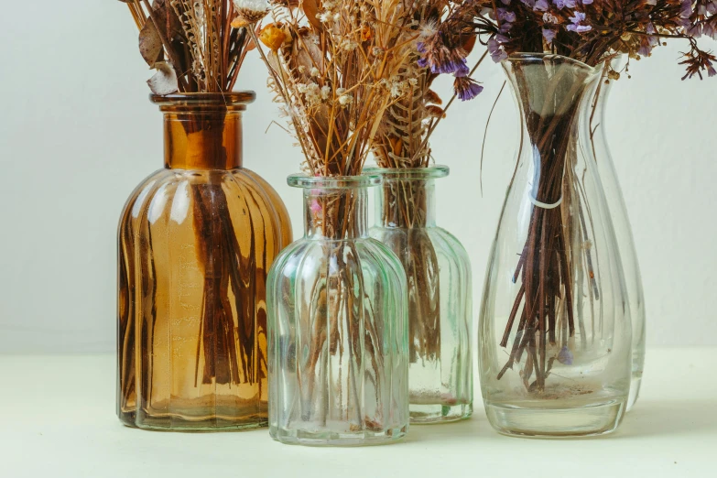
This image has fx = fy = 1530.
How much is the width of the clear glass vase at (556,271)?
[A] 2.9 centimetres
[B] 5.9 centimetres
B

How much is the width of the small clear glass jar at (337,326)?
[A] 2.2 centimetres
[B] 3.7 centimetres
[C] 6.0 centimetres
C

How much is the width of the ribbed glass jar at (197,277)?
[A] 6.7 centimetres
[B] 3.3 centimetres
A

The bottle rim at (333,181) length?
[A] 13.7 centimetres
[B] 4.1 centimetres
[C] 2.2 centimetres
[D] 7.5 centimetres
B

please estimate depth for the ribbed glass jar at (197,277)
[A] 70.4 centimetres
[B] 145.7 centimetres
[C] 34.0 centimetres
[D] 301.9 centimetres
A

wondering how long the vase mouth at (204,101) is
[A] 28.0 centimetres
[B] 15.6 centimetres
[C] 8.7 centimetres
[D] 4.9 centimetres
D

